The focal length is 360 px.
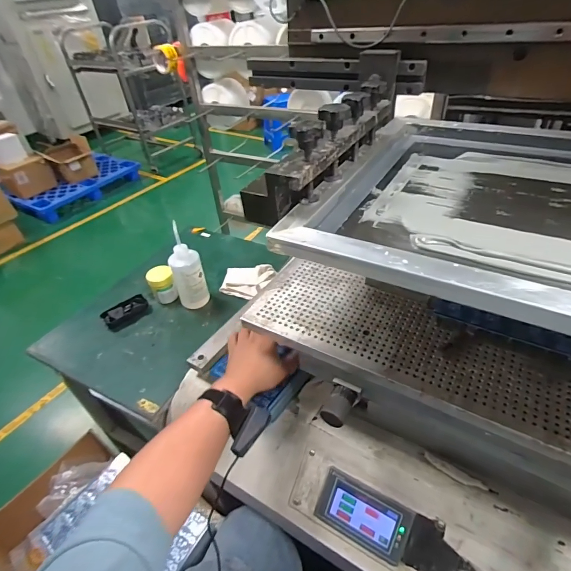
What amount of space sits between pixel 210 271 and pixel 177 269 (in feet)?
0.663

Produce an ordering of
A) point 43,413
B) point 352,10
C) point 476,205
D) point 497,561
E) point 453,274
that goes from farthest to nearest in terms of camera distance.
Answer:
point 43,413, point 352,10, point 497,561, point 476,205, point 453,274

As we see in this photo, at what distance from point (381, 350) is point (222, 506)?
0.573 meters

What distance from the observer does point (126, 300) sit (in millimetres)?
925

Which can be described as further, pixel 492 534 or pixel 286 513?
pixel 286 513

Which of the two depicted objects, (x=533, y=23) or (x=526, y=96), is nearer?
(x=533, y=23)

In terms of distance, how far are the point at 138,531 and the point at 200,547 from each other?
412mm

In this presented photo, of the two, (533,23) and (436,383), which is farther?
(533,23)

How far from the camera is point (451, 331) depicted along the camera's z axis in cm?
49.7

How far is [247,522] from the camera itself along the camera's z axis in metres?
0.668

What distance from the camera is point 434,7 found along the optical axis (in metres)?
0.539

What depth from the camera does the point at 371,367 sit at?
0.466 metres

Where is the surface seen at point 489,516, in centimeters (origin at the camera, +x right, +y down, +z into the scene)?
(28.2, 31.9, 49.3)

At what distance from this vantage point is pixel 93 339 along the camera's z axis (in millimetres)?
848

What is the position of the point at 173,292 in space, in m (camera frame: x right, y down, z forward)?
(-0.287, 0.019, 0.920)

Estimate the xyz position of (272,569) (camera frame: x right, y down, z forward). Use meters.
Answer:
(-0.022, 0.484, 0.612)

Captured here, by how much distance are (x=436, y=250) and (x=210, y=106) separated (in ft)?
4.786

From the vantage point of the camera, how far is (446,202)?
0.432 meters

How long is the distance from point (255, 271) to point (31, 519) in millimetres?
944

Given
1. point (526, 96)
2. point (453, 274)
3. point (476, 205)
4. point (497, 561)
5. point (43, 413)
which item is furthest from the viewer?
point (43, 413)

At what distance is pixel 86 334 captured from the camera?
85.4 cm

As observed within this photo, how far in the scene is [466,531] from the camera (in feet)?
1.635

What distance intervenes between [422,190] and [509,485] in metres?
0.436
